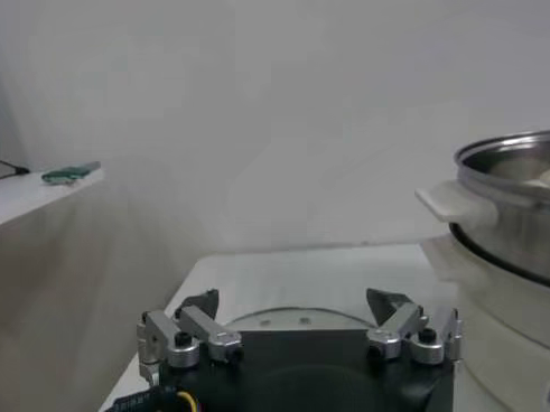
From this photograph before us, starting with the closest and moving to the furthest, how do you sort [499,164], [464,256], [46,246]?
[464,256] → [499,164] → [46,246]

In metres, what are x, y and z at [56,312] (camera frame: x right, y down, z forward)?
(-0.503, 0.246, 0.837)

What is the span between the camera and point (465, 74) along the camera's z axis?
600 millimetres

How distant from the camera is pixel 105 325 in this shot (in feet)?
2.735

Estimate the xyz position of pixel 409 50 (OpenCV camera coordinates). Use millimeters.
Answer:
(219, -252, 599)

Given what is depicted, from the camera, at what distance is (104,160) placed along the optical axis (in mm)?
716

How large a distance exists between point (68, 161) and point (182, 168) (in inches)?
9.17

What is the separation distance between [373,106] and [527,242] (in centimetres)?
41.2

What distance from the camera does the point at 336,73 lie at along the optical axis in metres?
0.623

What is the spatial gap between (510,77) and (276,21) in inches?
15.44

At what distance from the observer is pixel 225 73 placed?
643mm

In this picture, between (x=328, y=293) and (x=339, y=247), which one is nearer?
(x=328, y=293)

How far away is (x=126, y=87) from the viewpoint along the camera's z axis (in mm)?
670

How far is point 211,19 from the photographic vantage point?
61.8 centimetres

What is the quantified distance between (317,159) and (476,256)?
0.389 meters

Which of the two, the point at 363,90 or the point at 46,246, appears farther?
the point at 46,246

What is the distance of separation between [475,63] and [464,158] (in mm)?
307

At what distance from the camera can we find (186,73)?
650mm

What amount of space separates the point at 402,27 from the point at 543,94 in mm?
256

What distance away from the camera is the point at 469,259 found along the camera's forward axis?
1.075 ft

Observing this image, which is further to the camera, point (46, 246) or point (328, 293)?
point (46, 246)

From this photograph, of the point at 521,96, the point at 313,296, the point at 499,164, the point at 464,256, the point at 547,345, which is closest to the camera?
the point at 547,345

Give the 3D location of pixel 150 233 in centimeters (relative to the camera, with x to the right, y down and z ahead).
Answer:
(-25.5, 5.6, 75.2)
